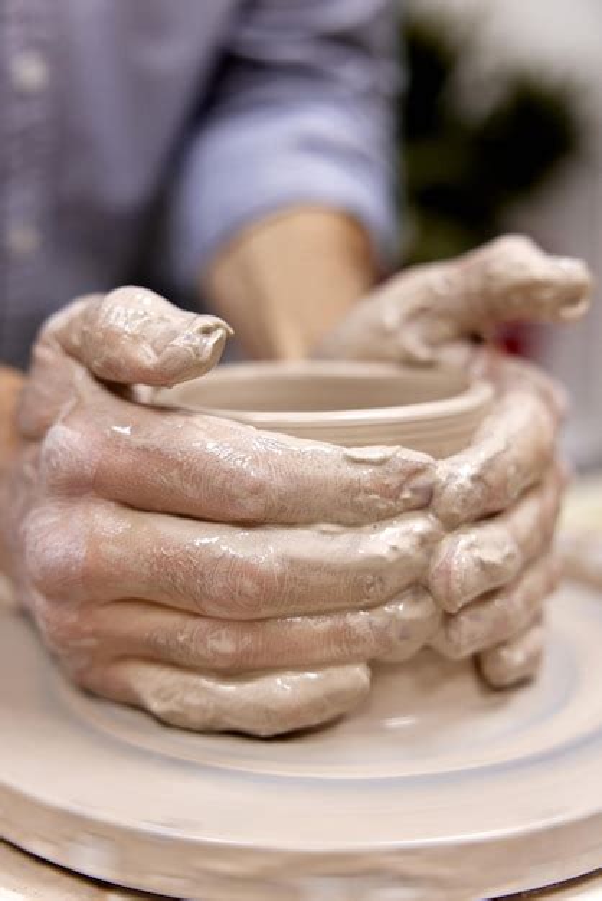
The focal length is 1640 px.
Euclidean the spot at (272,59)–the unfinished pottery vessel located at (344,403): 9.8 in.
Euclidean the spot at (92,743)–the spot at (481,317): 7.0 in.
the unfinished pottery vessel vs the spot at (272,59) nearer: The unfinished pottery vessel.
estimated depth of the spot at (92,743): 16.4 in.
the spot at (362,549) camera distance: 15.5 in.
